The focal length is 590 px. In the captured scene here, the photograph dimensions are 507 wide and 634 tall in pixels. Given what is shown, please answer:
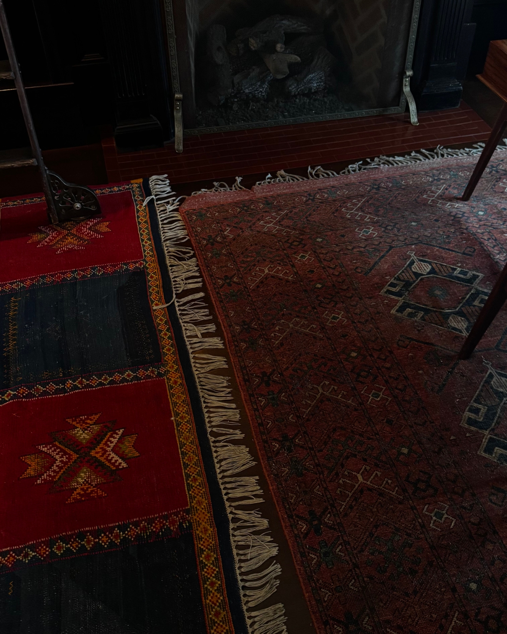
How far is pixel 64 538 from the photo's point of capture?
5.28ft

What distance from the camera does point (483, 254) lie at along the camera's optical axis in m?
2.45

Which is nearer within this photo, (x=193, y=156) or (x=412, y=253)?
(x=412, y=253)

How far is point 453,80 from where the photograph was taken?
3.38 metres

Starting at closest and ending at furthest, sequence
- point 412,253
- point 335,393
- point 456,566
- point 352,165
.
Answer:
point 456,566 → point 335,393 → point 412,253 → point 352,165

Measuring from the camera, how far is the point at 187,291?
2.36 meters

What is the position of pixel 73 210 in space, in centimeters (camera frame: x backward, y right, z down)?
(-267, -81, -48)

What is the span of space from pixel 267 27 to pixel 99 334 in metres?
2.07

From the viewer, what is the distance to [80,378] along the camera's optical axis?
201 centimetres

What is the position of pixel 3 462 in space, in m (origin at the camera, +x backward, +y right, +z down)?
(-1.77, -0.75, 0.43)

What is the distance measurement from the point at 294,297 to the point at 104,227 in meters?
0.96

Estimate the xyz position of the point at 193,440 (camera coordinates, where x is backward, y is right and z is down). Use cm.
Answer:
(-183, -19, 38)

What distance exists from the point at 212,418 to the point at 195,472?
204 mm

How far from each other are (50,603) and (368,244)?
176 cm

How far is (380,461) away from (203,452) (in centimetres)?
53

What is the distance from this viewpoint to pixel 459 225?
2.60 meters

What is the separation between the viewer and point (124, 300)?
230 centimetres

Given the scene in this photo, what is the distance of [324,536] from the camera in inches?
62.7

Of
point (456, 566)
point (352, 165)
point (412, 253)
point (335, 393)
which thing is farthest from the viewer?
point (352, 165)

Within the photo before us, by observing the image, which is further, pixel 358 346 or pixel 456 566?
pixel 358 346

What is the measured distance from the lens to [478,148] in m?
3.10

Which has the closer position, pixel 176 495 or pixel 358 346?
pixel 176 495

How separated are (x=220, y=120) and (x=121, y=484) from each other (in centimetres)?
227
